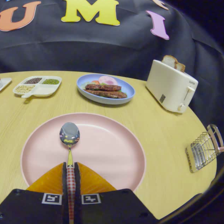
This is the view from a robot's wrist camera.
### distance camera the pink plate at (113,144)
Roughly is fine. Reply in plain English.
Looks like 0.22 m.

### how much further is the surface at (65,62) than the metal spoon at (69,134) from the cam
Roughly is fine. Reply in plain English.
0.41 m, approximately.

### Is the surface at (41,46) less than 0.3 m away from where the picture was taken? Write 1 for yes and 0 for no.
0

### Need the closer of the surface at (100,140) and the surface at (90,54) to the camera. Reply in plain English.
It's the surface at (100,140).

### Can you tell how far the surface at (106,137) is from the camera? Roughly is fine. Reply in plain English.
The camera is 0.23 m from the surface at (106,137).

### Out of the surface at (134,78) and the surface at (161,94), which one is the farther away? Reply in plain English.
The surface at (134,78) is deeper.

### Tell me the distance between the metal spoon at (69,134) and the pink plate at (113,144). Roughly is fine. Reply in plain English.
I'd say 0.09 m.

